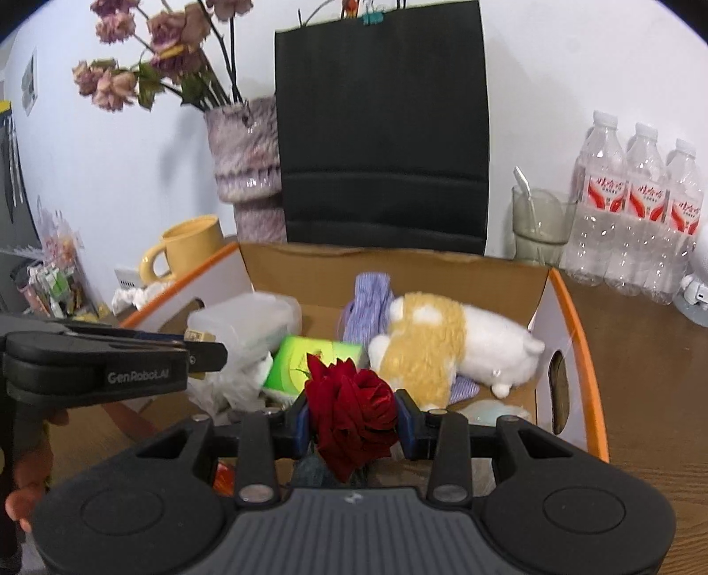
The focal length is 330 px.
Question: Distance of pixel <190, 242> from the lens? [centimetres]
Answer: Roughly 40.7 centimetres.

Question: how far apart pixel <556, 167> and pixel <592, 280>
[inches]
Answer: My estimate is 6.2 inches.

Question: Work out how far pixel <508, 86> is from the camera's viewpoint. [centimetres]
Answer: Pixel <508, 86> sits about 30.5 centimetres away.

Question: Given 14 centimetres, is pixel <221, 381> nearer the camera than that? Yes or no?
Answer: no

